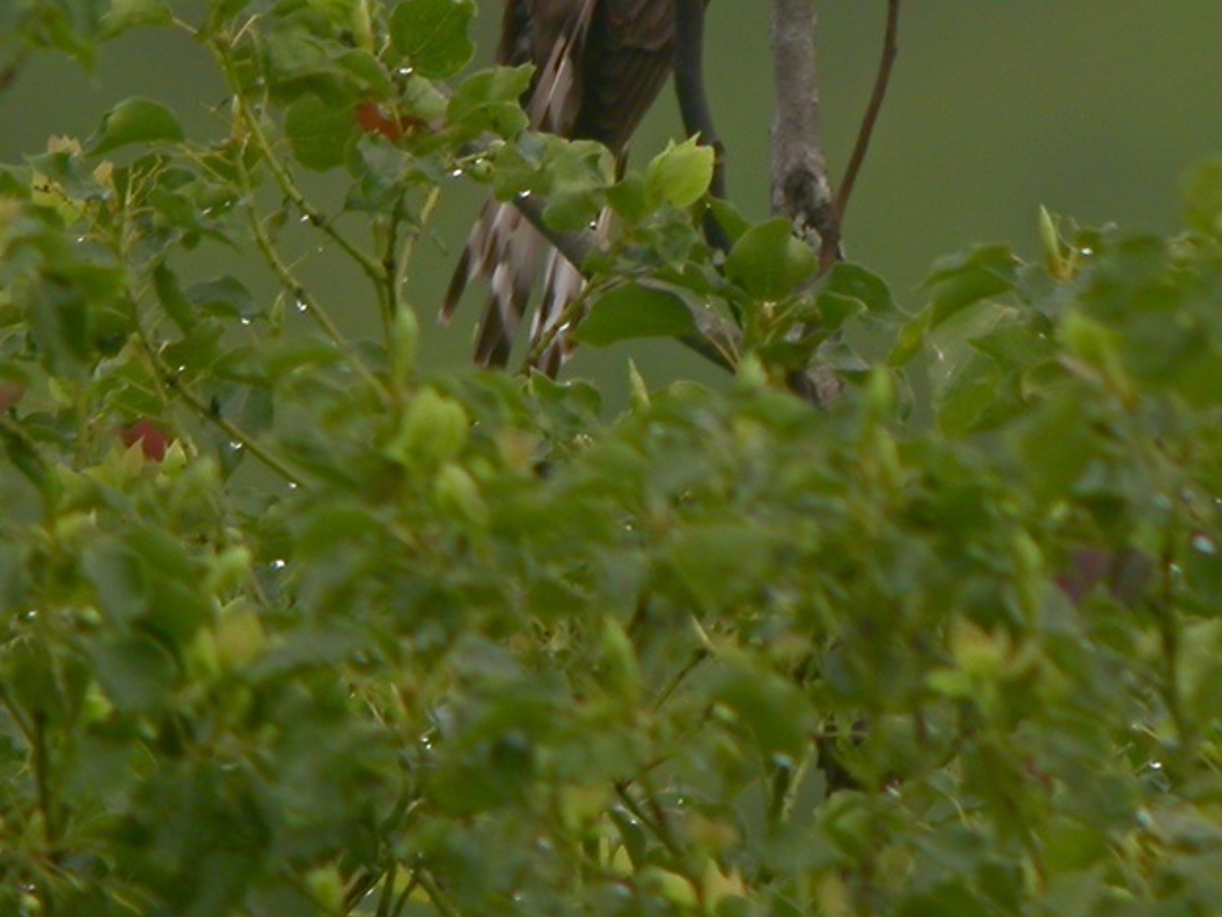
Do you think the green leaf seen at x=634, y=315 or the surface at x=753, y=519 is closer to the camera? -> surface at x=753, y=519
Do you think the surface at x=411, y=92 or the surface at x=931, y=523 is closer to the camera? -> surface at x=931, y=523
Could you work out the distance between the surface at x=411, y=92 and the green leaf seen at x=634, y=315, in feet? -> 0.4
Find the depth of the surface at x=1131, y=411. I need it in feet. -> 4.5
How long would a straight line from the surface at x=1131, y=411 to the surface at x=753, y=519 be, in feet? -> 0.4
